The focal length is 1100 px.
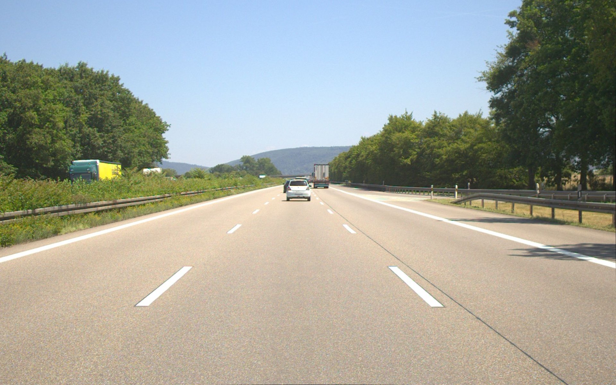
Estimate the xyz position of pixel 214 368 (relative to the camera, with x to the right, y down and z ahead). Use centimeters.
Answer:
(-74, 145, 890)

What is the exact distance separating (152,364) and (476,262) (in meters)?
11.8

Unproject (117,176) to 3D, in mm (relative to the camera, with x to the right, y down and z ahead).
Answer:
(-8599, -554, 50141)

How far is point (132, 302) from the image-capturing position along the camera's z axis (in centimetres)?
1360

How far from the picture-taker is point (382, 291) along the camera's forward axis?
590 inches

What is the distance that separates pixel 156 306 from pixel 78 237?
50.0 ft

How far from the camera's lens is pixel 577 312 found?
12.6m

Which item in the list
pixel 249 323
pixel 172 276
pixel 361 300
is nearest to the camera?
pixel 249 323

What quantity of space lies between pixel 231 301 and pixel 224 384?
221 inches

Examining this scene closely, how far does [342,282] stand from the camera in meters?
16.2

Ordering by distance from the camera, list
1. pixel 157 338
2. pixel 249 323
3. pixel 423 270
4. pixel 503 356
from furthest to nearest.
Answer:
pixel 423 270
pixel 249 323
pixel 157 338
pixel 503 356

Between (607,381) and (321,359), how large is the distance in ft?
7.76

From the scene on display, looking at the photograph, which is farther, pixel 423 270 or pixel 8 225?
pixel 8 225

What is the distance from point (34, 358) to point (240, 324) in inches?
112

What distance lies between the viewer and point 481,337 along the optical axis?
1058 cm

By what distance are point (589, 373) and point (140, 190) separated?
4390 cm

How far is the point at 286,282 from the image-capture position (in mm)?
16122

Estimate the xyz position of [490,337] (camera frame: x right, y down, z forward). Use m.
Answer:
(1.77, 1.42, 10.58)

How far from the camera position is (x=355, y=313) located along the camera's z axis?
1255cm

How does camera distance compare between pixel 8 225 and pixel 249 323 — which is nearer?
pixel 249 323

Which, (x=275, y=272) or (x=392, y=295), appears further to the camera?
(x=275, y=272)

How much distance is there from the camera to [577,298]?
45.8 ft

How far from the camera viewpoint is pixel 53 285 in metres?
15.8
